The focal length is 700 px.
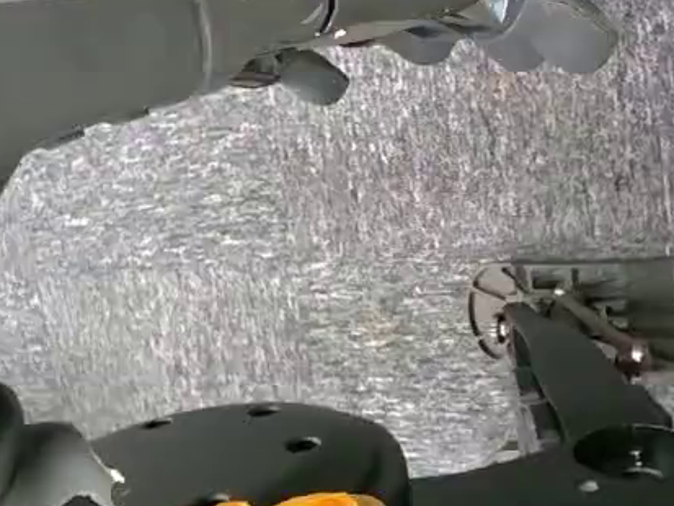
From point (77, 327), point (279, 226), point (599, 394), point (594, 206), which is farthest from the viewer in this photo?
point (77, 327)

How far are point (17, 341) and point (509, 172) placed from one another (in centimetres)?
85.3

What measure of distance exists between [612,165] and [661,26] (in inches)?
4.78

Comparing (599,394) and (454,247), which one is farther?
(454,247)

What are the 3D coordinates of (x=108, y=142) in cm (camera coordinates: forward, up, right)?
(94.9, 14.4, -29.1)

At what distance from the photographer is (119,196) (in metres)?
0.956

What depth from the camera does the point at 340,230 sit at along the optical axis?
2.497ft

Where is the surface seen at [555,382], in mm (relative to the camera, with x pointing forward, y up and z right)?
(360, -69, 116)

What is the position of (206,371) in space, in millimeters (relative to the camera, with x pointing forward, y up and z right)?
(920, -149, -161)

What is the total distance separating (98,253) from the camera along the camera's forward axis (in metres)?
1.000

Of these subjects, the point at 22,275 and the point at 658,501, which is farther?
the point at 22,275

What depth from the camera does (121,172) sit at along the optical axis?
37.19 inches

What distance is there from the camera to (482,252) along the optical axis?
0.668 metres

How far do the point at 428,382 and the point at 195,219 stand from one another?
1.163 ft

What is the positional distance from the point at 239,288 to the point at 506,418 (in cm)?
35.5

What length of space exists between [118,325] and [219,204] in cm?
26.5

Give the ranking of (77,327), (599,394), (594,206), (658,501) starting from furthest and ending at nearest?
1. (77,327)
2. (594,206)
3. (599,394)
4. (658,501)

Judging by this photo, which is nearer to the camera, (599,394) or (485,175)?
(599,394)

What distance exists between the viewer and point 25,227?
108.7 centimetres

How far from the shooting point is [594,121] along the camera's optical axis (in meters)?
0.583

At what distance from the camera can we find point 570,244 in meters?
0.616

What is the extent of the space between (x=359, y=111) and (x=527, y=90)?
7.23 inches

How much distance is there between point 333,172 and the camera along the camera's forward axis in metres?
0.753
